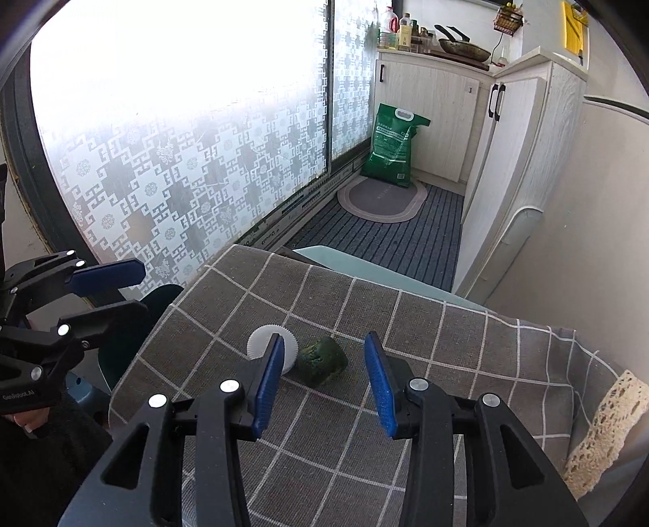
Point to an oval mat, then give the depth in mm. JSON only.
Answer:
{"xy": [381, 199], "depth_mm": 1107}

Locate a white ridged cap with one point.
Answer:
(262, 344)

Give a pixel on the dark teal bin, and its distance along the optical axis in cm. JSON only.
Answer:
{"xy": [162, 300], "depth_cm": 39.5}

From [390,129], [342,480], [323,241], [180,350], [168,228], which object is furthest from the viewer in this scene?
[390,129]

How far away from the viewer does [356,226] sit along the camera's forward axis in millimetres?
963

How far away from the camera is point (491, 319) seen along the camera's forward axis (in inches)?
5.48

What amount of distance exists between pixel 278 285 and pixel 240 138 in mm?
532

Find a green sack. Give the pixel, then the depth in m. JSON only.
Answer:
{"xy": [394, 146], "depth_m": 1.098}

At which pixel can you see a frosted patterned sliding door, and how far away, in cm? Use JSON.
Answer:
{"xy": [183, 162], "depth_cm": 42.5}

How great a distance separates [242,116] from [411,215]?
795 millimetres

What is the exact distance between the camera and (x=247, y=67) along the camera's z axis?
1.397 feet

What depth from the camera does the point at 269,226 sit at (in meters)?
0.782

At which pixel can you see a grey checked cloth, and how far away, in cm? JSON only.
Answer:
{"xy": [406, 324], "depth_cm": 14.9}

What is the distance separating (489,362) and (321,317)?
0.378ft

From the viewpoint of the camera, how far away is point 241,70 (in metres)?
0.416

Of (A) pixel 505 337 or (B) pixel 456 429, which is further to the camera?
(A) pixel 505 337

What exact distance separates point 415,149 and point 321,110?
626 mm

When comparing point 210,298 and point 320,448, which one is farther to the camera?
point 210,298

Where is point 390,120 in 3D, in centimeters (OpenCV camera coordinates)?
(33.7, -78.1, 106.1)

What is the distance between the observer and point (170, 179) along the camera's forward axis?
1.357ft

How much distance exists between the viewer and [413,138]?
1113 mm

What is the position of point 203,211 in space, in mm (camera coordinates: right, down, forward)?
(-287, -149, 534)

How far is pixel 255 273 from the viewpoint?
17.4 centimetres
